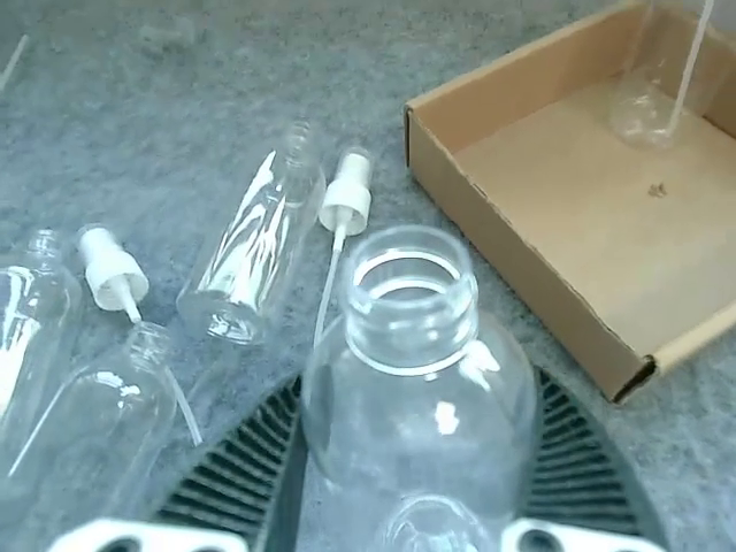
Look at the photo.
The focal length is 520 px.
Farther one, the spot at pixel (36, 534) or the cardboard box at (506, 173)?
The cardboard box at (506, 173).

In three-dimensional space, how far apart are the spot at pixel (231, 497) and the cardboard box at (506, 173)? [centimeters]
About 22cm.

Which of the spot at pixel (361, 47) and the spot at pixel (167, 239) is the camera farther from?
The spot at pixel (361, 47).

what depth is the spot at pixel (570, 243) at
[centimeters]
About 24cm.

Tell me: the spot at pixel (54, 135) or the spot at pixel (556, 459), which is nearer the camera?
The spot at pixel (556, 459).

